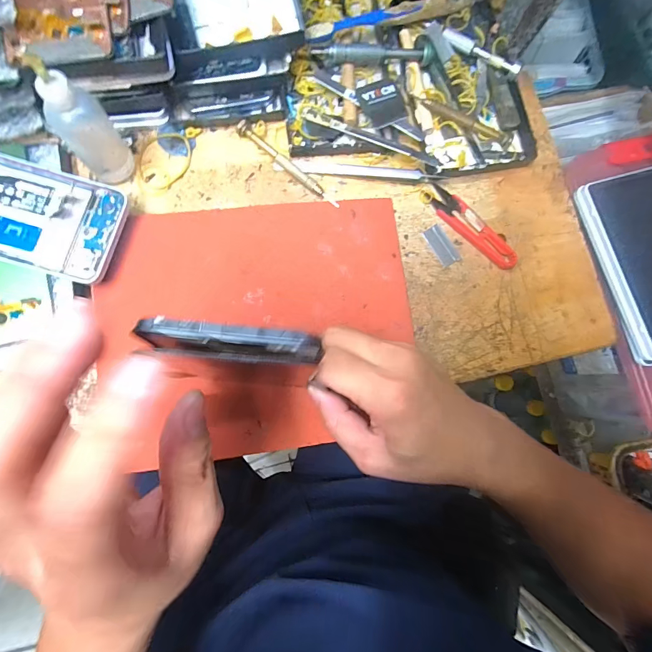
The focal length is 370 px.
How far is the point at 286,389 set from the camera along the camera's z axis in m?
0.296

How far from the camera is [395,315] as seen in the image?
0.315m

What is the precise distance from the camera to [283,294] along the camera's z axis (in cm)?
31.0

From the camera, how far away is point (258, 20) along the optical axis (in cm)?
29.8

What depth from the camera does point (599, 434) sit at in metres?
0.513

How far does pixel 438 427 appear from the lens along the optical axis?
220 millimetres

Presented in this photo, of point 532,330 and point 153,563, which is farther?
point 532,330

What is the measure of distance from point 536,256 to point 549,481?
0.200 meters

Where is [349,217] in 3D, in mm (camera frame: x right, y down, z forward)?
(21, -95, 323)

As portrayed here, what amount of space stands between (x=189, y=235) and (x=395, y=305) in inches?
7.25

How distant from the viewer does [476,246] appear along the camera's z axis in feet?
1.096

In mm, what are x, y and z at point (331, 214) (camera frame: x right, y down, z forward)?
(5, -97, 320)

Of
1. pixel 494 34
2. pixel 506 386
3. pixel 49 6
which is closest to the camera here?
pixel 49 6

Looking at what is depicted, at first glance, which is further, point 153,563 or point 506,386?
point 506,386

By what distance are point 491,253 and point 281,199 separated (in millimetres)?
194

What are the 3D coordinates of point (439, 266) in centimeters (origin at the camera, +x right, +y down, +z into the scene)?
(10.2, -5.3, 33.1)

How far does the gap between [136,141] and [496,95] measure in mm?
327

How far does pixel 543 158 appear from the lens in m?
0.352

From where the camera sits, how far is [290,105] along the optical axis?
330 mm

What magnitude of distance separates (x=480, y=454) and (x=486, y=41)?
14.86 inches

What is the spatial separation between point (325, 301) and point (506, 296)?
0.165 metres

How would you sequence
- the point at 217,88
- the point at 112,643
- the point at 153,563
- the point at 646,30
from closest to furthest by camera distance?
the point at 153,563, the point at 112,643, the point at 217,88, the point at 646,30

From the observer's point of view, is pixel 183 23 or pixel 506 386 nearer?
pixel 183 23
